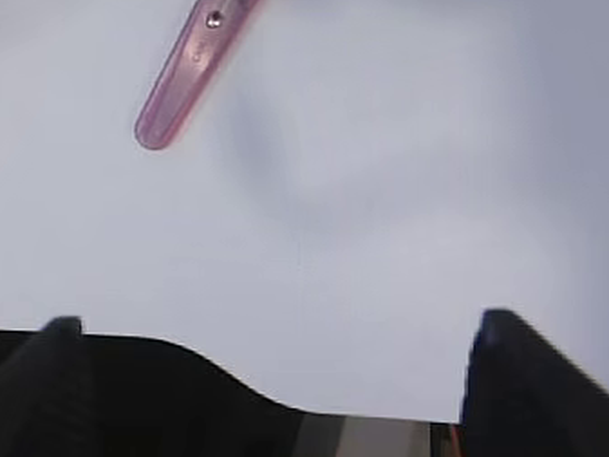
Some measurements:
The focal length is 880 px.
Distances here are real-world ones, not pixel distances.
Query: how far the spot at (80, 13) from the spot at (226, 2)
Result: 5.3 centimeters
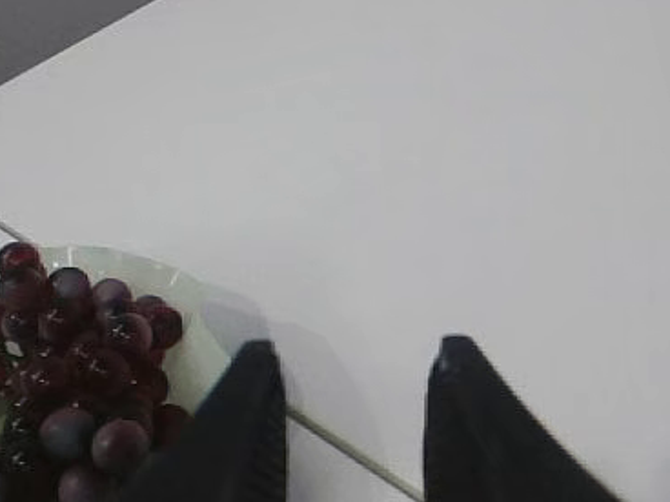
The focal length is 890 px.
Query: how far the spot at (6, 228) from the spot at (596, 377)
Result: 36.6 centimeters
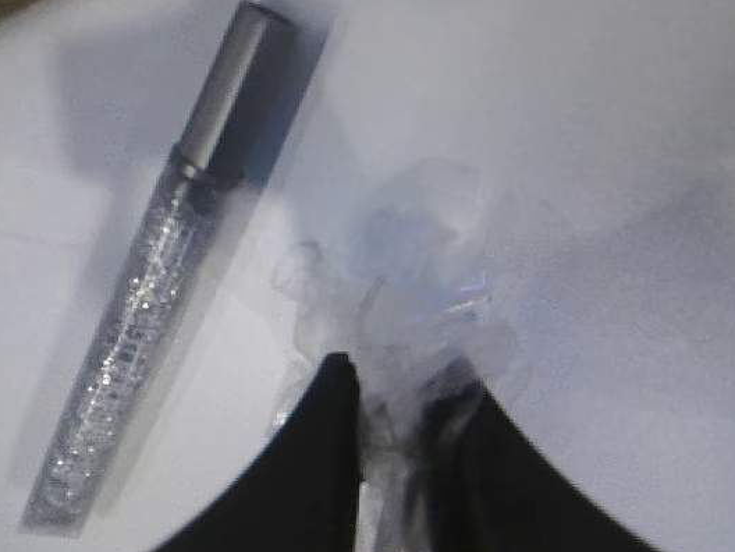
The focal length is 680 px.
Query: how far the spot at (563, 257) from the spot at (533, 271)
Result: 0.7 centimeters
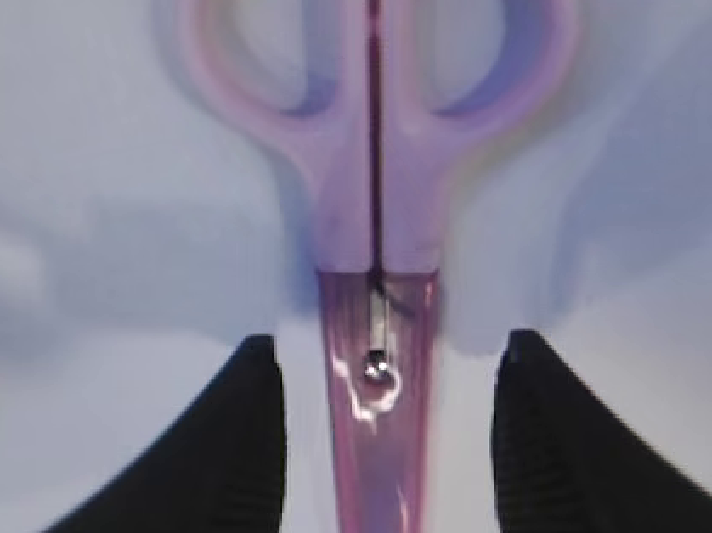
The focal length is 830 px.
Query: how far the spot at (600, 474) from the spot at (425, 55)
Result: 6.0 centimeters
